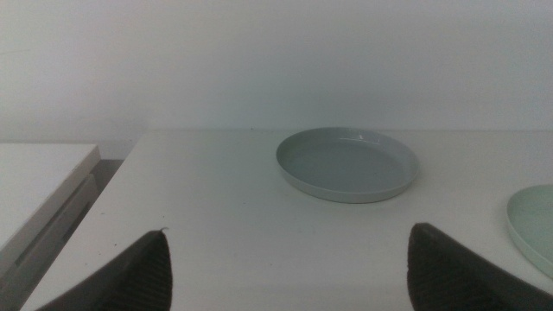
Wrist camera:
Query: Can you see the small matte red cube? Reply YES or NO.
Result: NO
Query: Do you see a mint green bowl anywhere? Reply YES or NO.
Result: YES
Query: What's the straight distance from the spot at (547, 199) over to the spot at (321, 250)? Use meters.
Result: ~0.284 metres
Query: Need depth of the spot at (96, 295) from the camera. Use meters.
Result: ~0.082 metres
